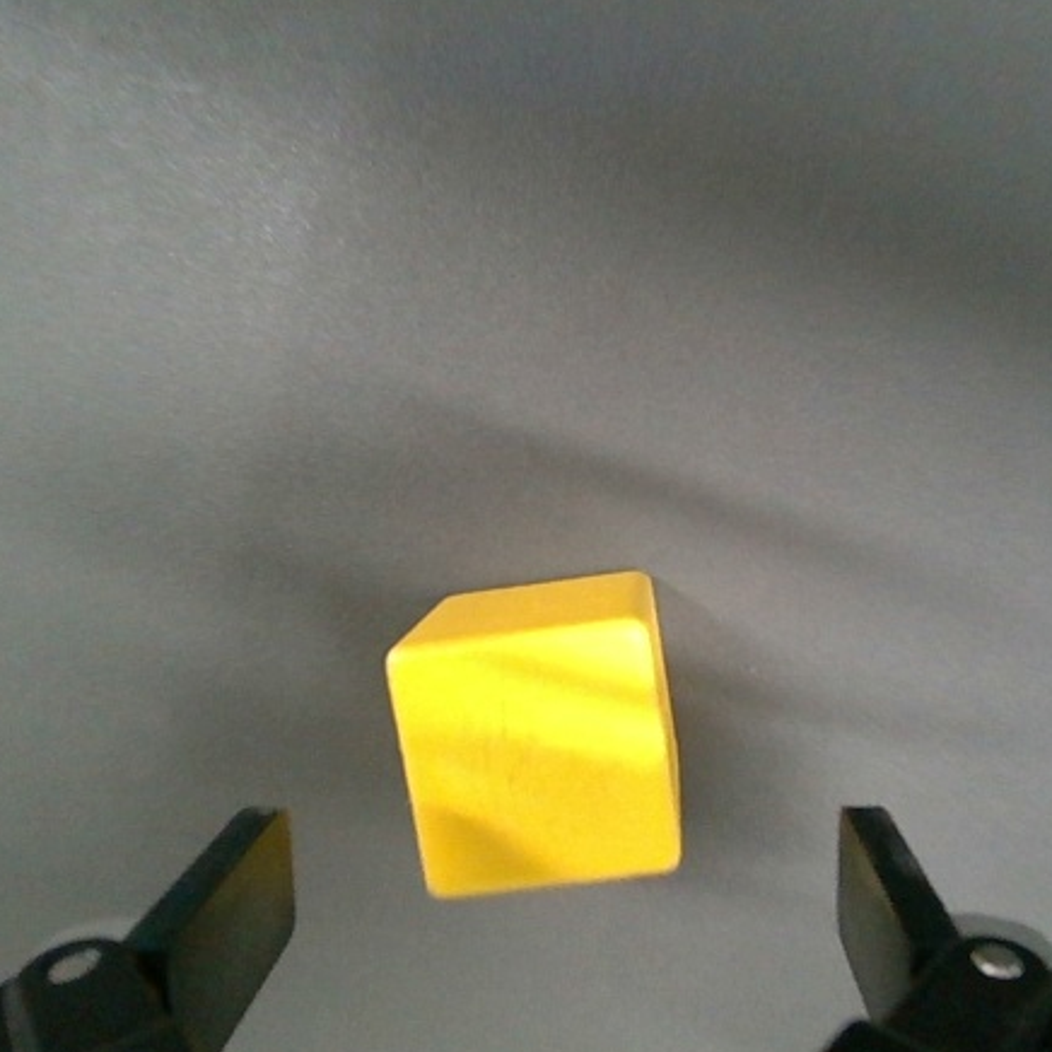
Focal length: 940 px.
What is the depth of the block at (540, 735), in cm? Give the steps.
Physical size ~ 4.8 cm
Endpoints: (402, 754), (668, 718)
Size in the image = sqrt((668 - 402)**2 + (754 - 718)**2) = 268 px
Distance = focal length * physical size / size in the image = 940 * 4.8 / 268 = 16.8 cm
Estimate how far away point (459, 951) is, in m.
0.233
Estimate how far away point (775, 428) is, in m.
0.216
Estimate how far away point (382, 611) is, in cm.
22.4
